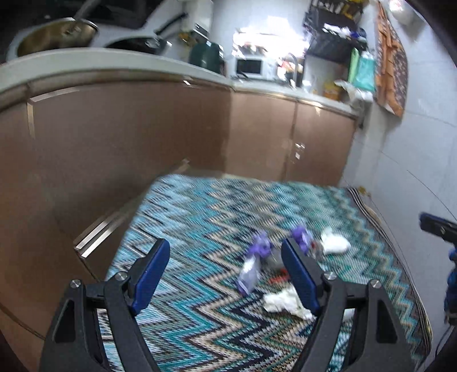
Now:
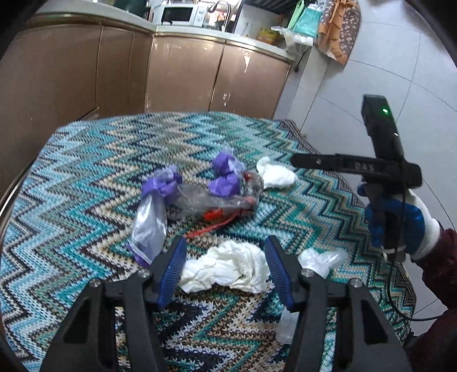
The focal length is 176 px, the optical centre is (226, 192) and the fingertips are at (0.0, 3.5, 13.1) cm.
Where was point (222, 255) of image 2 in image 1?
[290, 294]
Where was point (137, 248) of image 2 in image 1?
[242, 284]
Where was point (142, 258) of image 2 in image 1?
[244, 290]
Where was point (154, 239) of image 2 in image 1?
[252, 280]
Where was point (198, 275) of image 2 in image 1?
[276, 302]
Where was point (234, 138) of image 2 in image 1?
[307, 209]
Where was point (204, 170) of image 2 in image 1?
[285, 237]
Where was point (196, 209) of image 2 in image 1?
[278, 264]
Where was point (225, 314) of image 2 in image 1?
[283, 328]
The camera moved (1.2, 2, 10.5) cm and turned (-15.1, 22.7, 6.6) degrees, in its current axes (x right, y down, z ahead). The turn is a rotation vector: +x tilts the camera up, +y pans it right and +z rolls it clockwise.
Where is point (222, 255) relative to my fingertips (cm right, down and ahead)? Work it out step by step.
Match in image 1: (290, 294)
Lens distortion: too large to triangulate
Estimated depth ≈ 12.9 cm
Right of the camera ≈ -0.3 cm
Down from the camera ≈ 4.8 cm
Offset = (right, down, depth) − fingertips = (-0.3, 4.8, 12.9) − (0.0, 3.5, 13.1) = (-0.3, 1.3, -0.2) cm
Between the fingers? maybe
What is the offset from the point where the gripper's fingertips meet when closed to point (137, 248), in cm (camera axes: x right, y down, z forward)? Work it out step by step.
Match in image 1: (242, 284)
Lens distortion: too large to triangulate
Estimated depth ≈ 11.4 cm
Right of the camera ≈ -6.6 cm
Down from the camera ≈ 4.1 cm
Offset = (right, down, depth) − fingertips = (-6.6, 4.1, 11.4) − (0.0, 3.5, 13.1) = (-6.6, 0.6, -1.7) cm
Between the fingers? no
